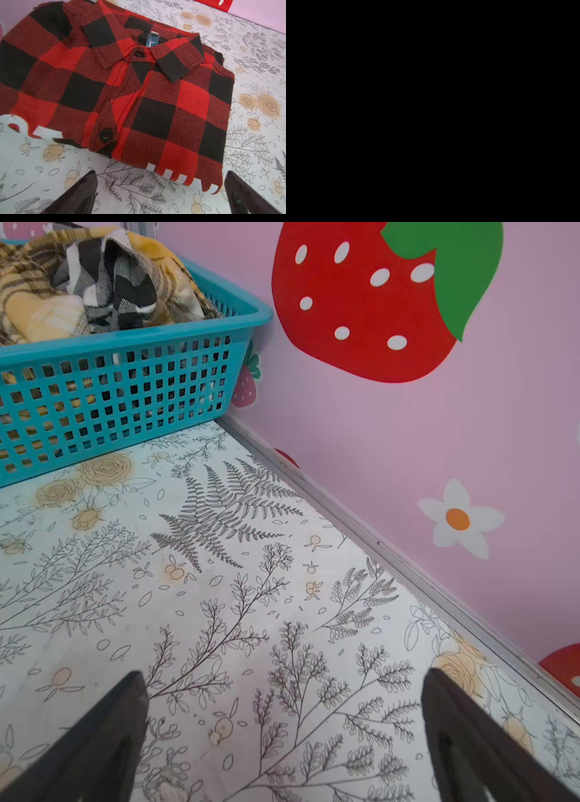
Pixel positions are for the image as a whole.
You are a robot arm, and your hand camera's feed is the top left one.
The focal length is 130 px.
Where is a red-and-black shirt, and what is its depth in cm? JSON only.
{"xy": [122, 92], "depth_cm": 14.4}
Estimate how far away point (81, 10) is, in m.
0.19
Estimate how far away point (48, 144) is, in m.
0.15
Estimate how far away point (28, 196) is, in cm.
12.7
